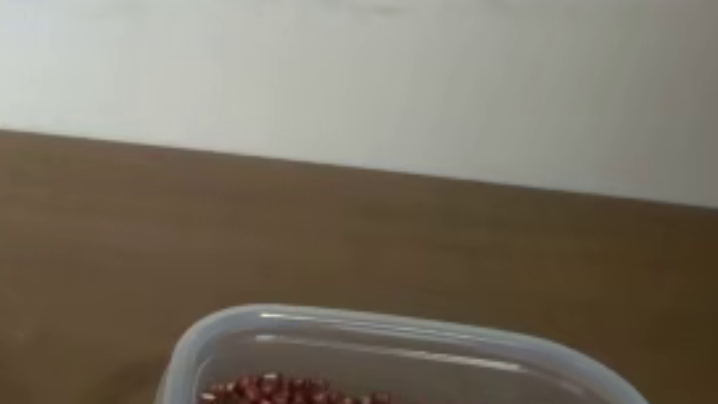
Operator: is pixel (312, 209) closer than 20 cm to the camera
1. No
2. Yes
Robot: 1
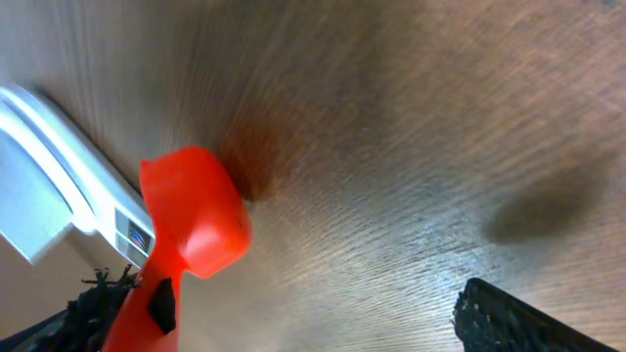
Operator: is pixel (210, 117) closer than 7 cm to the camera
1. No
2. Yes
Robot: 1
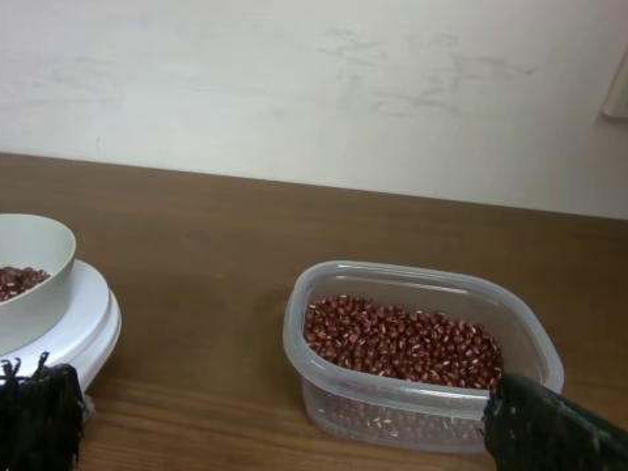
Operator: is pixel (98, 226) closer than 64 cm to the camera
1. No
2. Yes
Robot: 2
